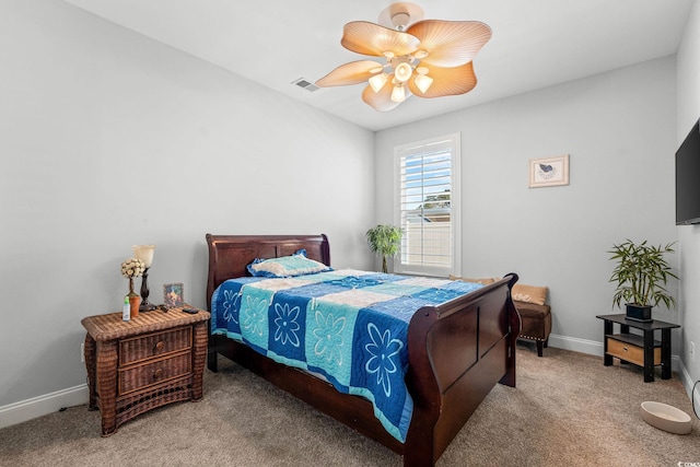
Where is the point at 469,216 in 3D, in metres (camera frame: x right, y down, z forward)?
(1.60, -0.23, 4.41)

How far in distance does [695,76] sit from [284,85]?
3.60 metres

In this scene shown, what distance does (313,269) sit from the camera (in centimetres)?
360

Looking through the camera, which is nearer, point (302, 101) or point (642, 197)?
point (642, 197)

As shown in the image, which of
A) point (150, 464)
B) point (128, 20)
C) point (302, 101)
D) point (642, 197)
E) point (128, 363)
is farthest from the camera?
point (302, 101)

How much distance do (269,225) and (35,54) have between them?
2.33m

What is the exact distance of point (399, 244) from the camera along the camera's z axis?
5.06 m

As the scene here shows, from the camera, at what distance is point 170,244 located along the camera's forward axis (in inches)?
119

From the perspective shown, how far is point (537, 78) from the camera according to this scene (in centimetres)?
357

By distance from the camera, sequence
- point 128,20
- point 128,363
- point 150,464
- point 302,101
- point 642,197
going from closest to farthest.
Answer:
point 150,464 < point 128,363 < point 128,20 < point 642,197 < point 302,101

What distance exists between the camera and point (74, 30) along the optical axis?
2514 mm

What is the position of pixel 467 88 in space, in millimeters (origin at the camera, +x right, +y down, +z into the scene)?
(930, -1151, 2613)

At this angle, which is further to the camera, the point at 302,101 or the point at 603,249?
the point at 302,101

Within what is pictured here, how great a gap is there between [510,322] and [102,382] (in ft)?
9.65

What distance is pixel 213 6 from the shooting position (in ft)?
8.21

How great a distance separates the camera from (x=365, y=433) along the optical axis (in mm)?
1816

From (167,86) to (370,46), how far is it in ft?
6.58

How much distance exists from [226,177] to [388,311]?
96.0 inches

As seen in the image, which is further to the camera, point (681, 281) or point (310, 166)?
point (310, 166)

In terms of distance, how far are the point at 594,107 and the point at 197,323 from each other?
435 cm

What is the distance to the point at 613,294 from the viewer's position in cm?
340

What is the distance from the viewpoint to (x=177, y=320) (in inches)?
92.7

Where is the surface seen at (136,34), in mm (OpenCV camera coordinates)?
(-1831, -1705, 2830)
